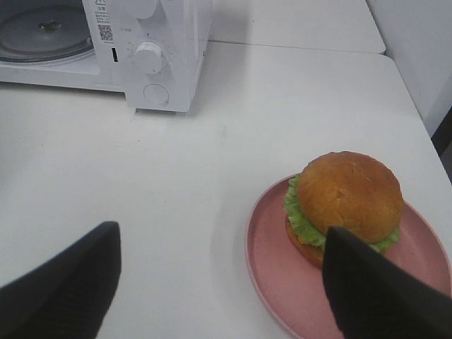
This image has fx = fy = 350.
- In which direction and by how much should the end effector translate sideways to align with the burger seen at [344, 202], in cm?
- Something like 10.6 cm to the right.
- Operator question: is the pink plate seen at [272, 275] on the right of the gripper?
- yes
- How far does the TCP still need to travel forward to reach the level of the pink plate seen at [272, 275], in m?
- Approx. 0.189 m.
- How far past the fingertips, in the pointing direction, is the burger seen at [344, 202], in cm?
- The burger seen at [344, 202]: 17.2 cm.
